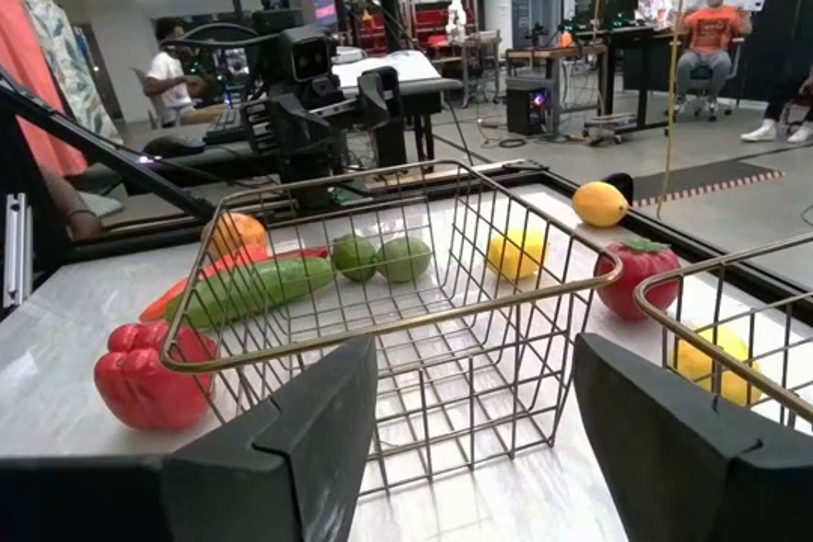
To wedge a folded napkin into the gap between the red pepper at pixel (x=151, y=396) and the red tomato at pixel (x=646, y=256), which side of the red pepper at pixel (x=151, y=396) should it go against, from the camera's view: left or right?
right
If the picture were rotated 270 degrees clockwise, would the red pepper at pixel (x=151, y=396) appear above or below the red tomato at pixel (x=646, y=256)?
below
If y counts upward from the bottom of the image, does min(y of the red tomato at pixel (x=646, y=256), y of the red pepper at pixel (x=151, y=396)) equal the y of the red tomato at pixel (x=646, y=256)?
no
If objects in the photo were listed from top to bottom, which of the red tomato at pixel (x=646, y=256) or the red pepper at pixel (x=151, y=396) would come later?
the red pepper
